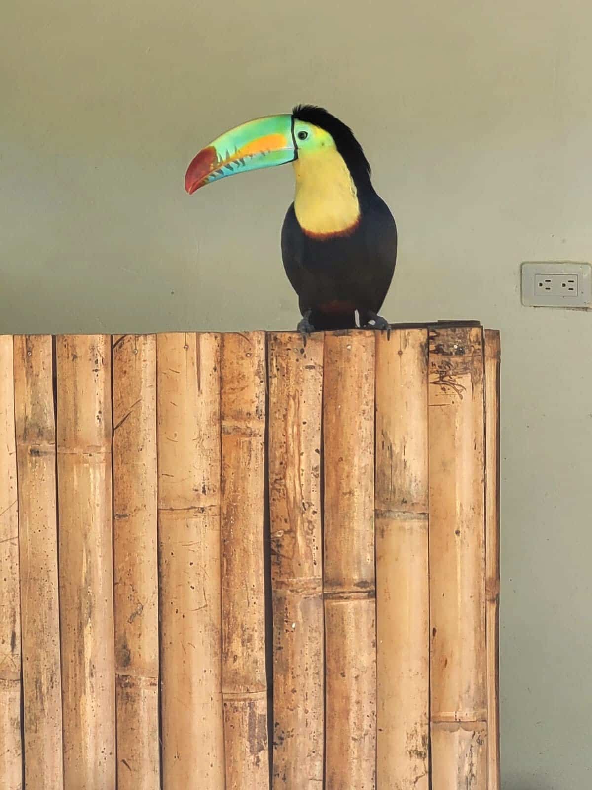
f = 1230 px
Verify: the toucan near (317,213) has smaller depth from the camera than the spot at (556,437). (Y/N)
Y.
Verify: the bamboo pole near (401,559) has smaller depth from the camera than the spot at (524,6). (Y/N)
Y.
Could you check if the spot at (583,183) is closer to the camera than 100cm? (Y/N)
N.
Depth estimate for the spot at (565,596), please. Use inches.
The spot at (565,596) sits about 79.4in away.
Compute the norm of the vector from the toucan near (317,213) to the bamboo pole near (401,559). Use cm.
It's about 43.3cm.
